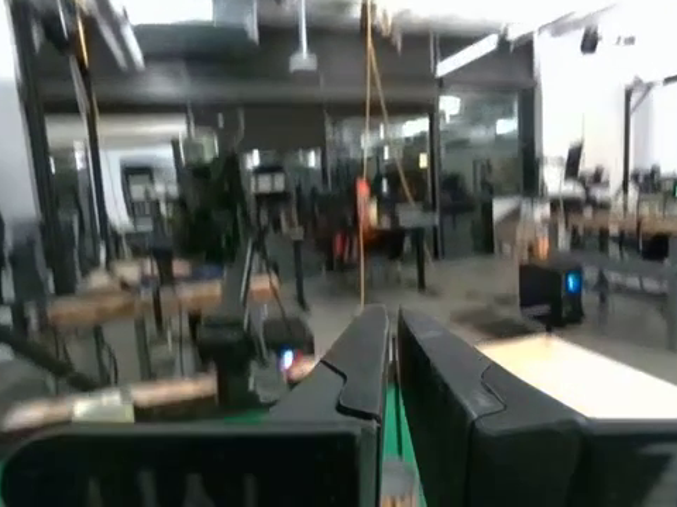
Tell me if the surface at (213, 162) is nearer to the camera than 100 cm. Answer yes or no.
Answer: Yes.
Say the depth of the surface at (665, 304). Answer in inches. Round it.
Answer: Approximately 120 in.
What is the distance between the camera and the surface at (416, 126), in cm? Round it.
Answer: Approximately 418 cm.
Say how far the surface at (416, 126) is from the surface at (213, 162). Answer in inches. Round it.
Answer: Approximately 154 in.
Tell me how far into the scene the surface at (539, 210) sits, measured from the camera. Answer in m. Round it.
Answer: Approximately 3.89 m.
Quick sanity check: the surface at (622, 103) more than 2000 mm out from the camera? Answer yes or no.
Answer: Yes.
